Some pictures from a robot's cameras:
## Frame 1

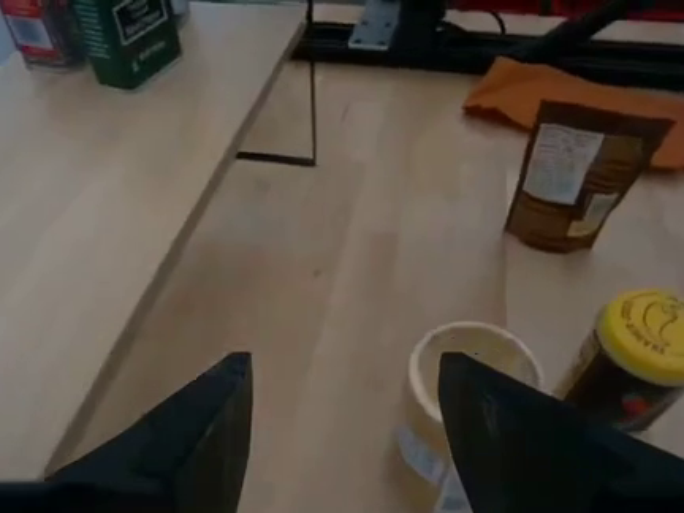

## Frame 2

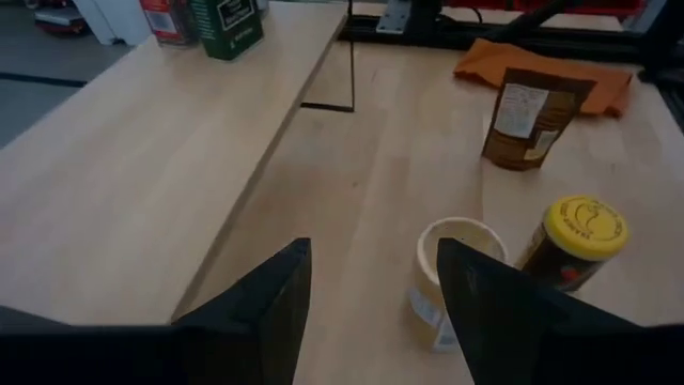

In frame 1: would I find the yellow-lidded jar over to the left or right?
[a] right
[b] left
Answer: a
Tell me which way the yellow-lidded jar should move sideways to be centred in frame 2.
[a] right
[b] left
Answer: b
